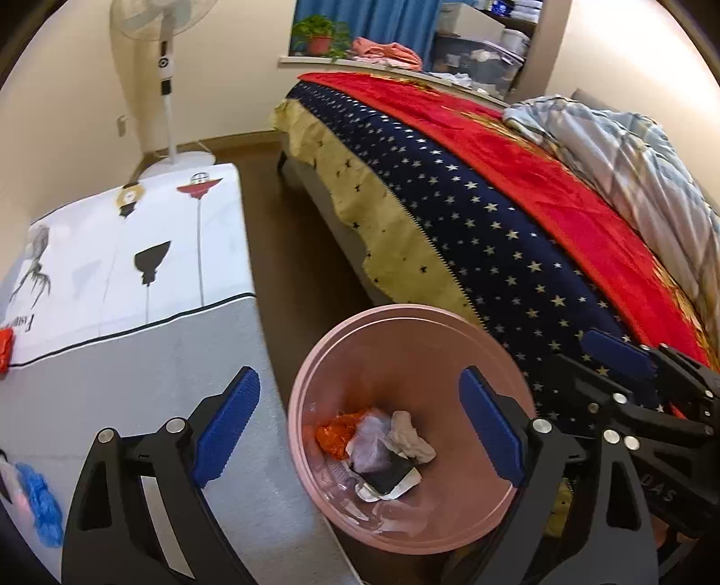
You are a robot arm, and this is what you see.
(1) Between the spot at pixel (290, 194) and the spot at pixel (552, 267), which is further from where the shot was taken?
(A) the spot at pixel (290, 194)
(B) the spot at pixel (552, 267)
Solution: A
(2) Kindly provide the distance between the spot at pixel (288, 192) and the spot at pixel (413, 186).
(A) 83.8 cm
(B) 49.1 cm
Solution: A
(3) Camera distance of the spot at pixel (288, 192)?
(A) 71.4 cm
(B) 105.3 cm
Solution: B
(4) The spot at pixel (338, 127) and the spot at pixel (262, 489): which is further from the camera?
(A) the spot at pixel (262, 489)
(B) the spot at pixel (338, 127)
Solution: B
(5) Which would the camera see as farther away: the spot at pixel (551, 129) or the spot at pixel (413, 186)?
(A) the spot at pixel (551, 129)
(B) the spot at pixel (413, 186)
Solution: A
